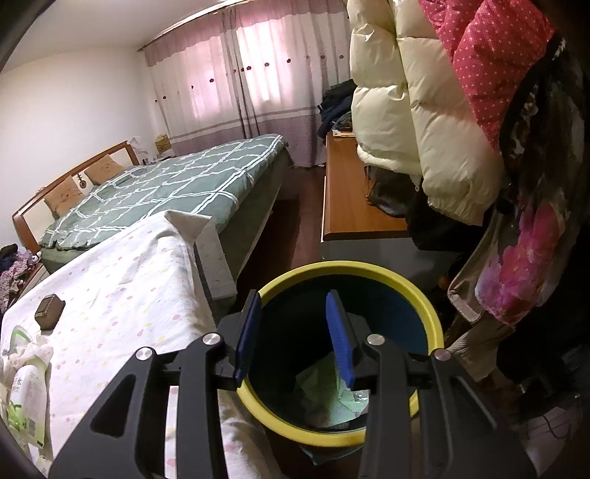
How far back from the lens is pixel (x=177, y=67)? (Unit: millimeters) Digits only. 2175
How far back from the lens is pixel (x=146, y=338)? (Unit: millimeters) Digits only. 184
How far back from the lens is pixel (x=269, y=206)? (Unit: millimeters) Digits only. 1505
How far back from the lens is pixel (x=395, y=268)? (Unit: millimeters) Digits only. 606
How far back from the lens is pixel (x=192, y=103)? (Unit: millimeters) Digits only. 2505
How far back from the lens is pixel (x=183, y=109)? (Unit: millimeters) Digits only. 2562
